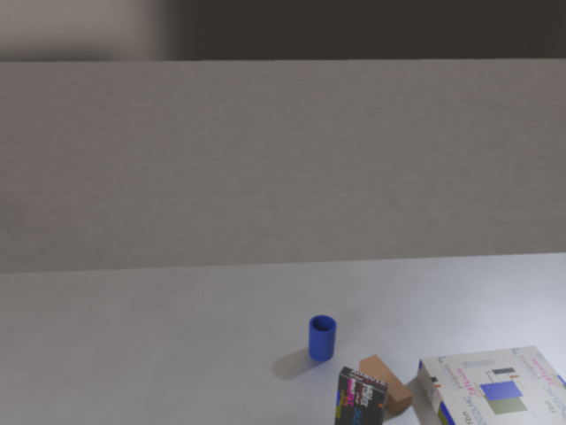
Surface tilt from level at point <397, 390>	0°
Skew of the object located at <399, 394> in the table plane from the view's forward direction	27°
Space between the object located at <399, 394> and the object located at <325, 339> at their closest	3.3 cm
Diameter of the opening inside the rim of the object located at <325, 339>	2.5 cm
